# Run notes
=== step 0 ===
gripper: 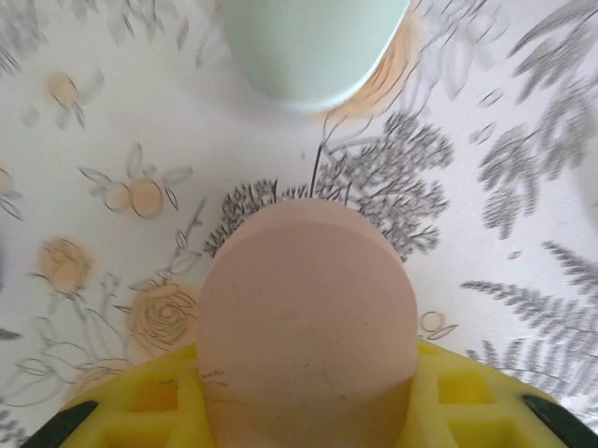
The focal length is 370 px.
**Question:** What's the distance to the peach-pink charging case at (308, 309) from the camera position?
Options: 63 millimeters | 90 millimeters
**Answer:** 63 millimeters

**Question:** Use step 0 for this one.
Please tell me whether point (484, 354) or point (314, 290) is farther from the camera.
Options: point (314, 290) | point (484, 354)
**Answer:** point (484, 354)

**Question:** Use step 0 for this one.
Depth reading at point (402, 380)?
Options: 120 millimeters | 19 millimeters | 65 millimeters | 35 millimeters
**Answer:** 65 millimeters

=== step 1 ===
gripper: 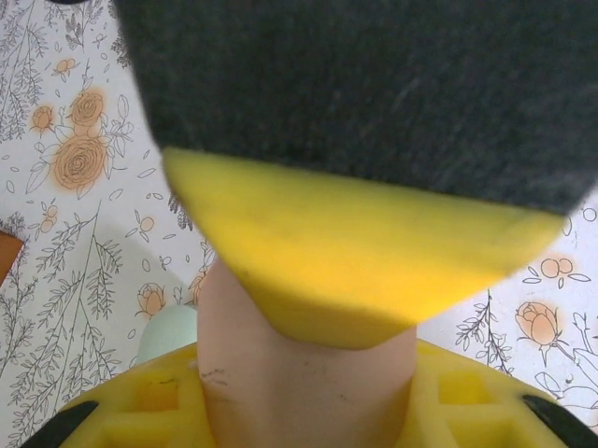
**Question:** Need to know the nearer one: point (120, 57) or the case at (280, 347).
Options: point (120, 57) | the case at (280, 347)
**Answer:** the case at (280, 347)

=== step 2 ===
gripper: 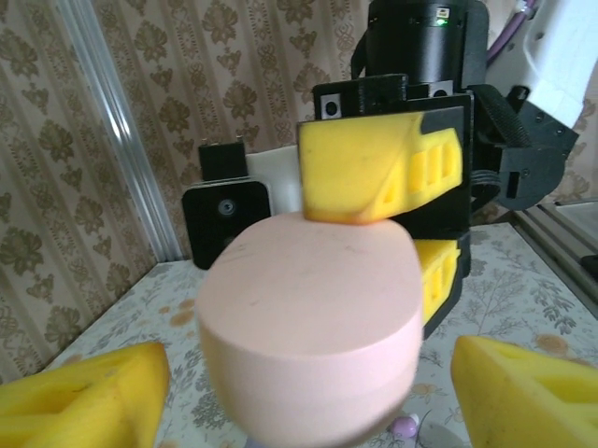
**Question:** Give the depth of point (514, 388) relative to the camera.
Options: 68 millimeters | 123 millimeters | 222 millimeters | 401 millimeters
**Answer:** 68 millimeters

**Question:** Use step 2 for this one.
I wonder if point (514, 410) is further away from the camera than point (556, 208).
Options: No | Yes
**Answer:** No

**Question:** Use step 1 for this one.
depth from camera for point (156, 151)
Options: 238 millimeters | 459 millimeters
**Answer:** 238 millimeters

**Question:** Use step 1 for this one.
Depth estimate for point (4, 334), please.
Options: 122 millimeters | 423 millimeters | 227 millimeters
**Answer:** 227 millimeters

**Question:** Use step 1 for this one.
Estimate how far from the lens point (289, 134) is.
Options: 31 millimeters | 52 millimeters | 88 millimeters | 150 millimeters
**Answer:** 31 millimeters

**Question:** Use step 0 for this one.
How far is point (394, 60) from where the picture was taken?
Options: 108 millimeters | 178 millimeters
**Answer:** 108 millimeters

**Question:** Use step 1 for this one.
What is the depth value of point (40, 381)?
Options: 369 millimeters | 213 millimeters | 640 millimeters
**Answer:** 213 millimeters

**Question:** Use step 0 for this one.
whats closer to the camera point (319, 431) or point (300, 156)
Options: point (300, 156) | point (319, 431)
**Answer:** point (319, 431)

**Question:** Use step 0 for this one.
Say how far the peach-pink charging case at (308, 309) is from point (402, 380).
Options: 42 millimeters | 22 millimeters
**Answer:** 22 millimeters

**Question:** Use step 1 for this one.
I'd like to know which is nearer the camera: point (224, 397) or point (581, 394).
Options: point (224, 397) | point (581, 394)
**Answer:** point (224, 397)

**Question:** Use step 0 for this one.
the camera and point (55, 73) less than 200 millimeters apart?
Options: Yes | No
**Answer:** Yes

